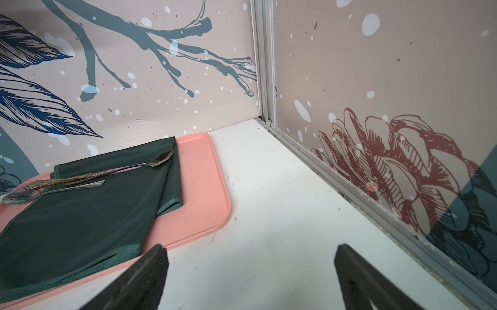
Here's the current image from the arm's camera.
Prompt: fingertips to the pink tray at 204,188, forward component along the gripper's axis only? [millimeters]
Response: around 175 mm

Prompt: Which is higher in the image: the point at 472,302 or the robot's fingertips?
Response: the robot's fingertips

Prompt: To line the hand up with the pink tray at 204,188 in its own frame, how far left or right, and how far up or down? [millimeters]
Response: left by 74 mm, then down by 91 mm

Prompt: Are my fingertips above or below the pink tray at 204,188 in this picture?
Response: below

